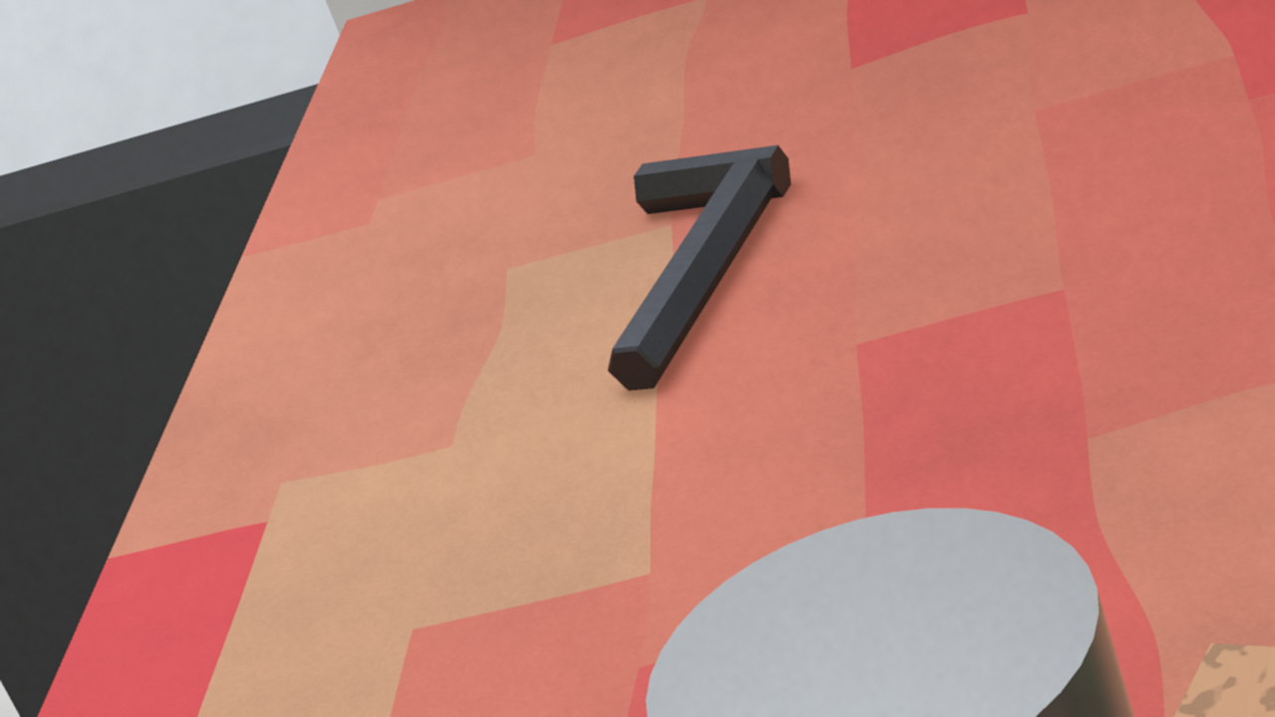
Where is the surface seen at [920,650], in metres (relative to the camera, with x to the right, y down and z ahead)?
(0.022, 0.023, 0.198)

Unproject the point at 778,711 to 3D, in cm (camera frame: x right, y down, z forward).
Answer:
(1.1, 2.8, 19.7)

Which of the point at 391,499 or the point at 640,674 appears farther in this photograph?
the point at 391,499

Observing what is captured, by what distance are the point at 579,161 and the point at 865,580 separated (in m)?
0.296

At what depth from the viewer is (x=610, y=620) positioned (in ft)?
1.149

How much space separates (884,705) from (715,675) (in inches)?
0.65

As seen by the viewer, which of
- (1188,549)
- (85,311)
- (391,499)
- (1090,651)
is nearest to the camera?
(1090,651)

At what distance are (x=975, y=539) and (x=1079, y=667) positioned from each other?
2.2 cm

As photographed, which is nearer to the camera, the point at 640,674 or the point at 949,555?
the point at 949,555

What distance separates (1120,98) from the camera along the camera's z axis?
443 mm

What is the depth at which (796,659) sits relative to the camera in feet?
0.664

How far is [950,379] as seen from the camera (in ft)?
1.237

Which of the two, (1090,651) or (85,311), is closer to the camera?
(1090,651)

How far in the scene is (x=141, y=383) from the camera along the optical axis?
149.0cm

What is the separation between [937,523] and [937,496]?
0.139 meters

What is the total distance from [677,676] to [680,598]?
0.471 ft

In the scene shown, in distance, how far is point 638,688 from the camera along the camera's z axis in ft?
1.094

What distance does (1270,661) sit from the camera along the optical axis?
0.581ft

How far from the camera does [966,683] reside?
0.631ft

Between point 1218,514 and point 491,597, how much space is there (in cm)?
10.6

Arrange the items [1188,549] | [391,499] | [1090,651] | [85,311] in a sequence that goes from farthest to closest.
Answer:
[85,311] → [391,499] → [1188,549] → [1090,651]

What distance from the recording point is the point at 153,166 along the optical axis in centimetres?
143.7

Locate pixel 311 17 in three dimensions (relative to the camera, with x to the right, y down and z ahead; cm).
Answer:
(-39.4, -41.2, 301.0)
